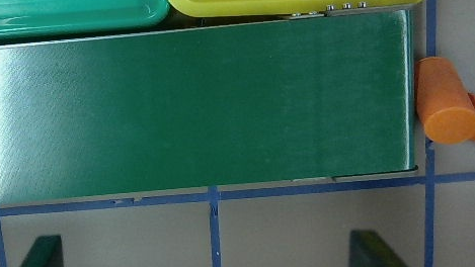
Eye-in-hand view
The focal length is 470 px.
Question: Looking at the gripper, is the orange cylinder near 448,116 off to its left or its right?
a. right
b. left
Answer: a

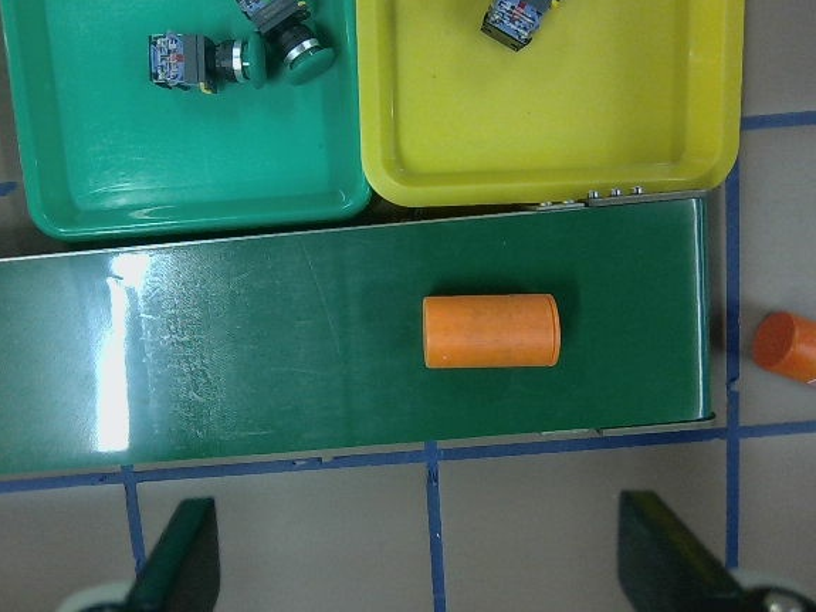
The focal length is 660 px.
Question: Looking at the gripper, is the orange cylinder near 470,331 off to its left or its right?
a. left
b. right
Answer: b

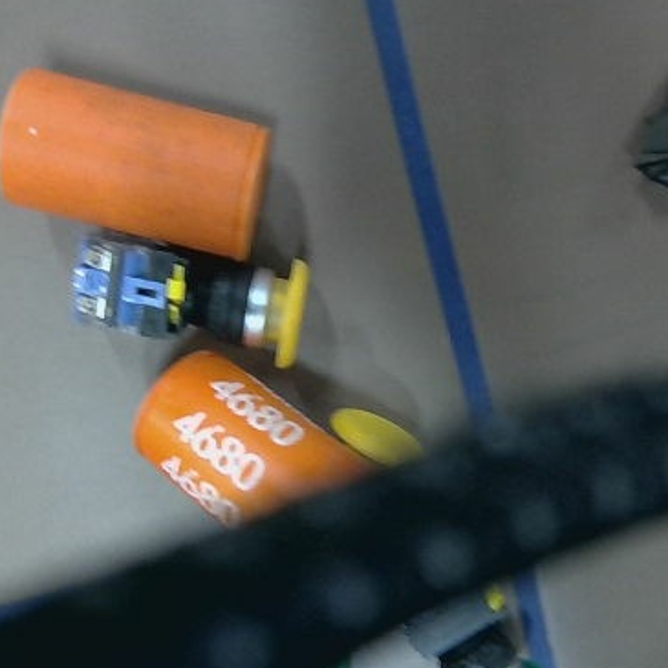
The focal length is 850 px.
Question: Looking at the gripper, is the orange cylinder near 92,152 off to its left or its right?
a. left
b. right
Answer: a

